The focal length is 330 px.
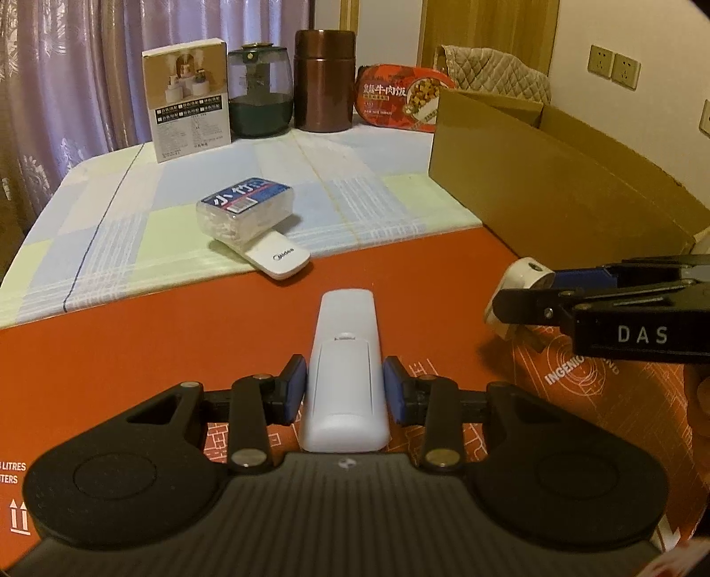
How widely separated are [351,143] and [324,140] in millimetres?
46

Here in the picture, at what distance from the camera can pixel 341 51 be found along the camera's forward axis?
46.3 cm

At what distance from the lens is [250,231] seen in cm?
27.2

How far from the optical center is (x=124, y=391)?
180mm

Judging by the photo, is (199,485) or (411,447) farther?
(411,447)

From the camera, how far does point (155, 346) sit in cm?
21.1

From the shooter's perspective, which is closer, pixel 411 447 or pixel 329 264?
pixel 411 447

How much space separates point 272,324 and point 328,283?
60 mm

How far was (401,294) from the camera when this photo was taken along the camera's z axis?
26.4 cm

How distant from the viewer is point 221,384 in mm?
194

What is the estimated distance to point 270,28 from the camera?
1.055 metres

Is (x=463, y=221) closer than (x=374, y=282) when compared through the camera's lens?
No

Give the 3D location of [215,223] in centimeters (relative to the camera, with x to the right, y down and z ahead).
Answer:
(-11.0, -5.0, 26.0)

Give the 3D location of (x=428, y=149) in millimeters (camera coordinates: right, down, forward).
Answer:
(135, -222, 514)

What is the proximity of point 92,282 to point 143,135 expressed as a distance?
121.2 centimetres

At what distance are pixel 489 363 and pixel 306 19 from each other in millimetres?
1437

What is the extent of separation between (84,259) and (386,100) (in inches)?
21.92

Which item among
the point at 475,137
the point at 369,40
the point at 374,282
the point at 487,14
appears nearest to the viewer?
the point at 374,282

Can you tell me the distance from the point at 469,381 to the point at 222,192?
10.04 inches

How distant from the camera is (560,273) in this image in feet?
0.588

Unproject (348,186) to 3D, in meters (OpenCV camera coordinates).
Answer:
(0.001, -0.118, 0.396)

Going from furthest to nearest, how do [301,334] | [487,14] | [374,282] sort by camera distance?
[487,14]
[374,282]
[301,334]

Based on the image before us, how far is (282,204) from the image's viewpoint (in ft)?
0.977
